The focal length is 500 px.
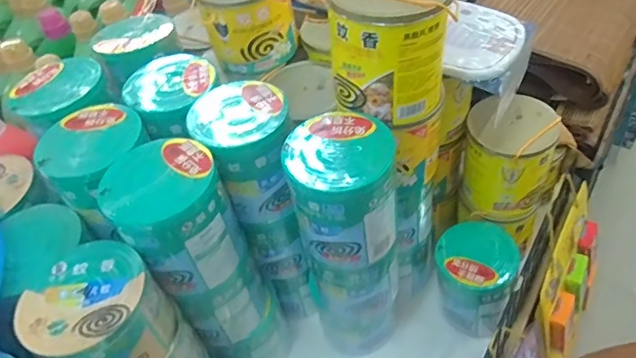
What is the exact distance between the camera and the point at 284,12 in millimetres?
784

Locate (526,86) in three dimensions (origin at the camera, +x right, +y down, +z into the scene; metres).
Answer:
(0.460, -0.204, 1.072)

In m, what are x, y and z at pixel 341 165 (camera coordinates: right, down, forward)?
(0.028, -0.016, 0.577)

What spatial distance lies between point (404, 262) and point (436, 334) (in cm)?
14.5

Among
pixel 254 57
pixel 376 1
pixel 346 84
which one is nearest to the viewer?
pixel 376 1

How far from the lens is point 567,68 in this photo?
0.993 meters

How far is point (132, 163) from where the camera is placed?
628 mm

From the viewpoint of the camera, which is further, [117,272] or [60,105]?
[60,105]

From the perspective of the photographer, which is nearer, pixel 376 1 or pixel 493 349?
pixel 376 1

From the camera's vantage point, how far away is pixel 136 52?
2.630 feet

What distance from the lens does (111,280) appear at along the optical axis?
581 millimetres

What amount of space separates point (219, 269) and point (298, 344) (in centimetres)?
30.9

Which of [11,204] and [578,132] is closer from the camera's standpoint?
[11,204]

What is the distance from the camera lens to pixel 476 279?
31.17 inches

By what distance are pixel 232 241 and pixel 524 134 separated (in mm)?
494

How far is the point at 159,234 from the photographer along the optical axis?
0.581m

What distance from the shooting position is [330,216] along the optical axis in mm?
582

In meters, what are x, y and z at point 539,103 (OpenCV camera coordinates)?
(0.368, -0.126, 0.813)

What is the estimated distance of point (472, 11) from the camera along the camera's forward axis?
80.9 cm

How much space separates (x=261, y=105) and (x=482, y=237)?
0.432 metres

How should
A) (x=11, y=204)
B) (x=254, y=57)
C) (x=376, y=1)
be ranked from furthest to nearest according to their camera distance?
(x=254, y=57)
(x=11, y=204)
(x=376, y=1)

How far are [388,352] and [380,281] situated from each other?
0.750 feet

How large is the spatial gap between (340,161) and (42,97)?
0.461m
